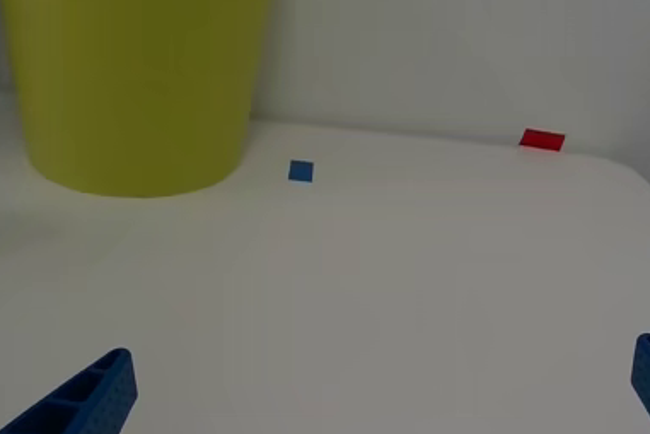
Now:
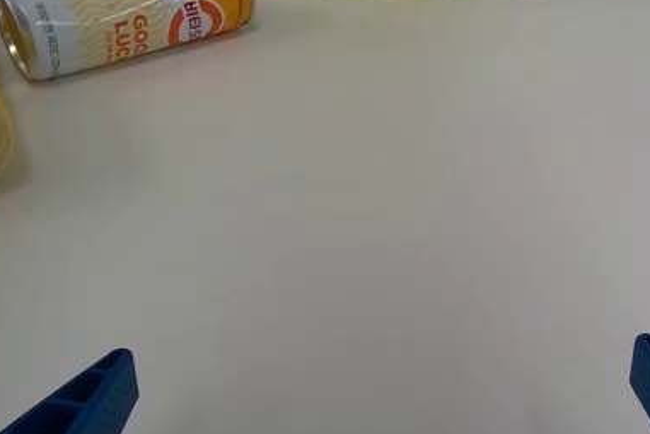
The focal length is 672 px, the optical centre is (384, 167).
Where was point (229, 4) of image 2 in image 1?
out of view
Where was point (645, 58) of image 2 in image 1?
[402, 261]
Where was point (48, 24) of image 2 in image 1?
out of view
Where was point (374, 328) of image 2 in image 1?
out of view
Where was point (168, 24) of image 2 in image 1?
out of view
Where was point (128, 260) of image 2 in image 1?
out of view
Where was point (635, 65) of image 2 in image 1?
[389, 270]
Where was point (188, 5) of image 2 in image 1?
out of view
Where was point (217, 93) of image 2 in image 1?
out of view
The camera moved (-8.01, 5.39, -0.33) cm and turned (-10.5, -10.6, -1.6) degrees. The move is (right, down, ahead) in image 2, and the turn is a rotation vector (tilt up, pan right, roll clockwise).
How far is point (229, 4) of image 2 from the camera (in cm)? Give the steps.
In image 1: out of view, so can't triangulate
Estimated depth ≈ 39.2 cm
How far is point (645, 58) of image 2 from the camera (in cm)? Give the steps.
In image 1: (402, 261)
Lens distortion: small
Corrected for the turn = (402, 261) rotated by (10.5, 10.6, 1.6) degrees = (527, 140)
Disparity in x = 527 - 645 = -118 px
Pixels from centre = 527 - 384 = 143 px
Depth = (focal length * move right - pixels from centre * move ahead) / disparity = (672 * (-8.01) - 143 * (-0.33)) / (-118) = (-5382.72 - (-47.19)) / (-118) = -5335.53 / (-118) = 45.2 cm
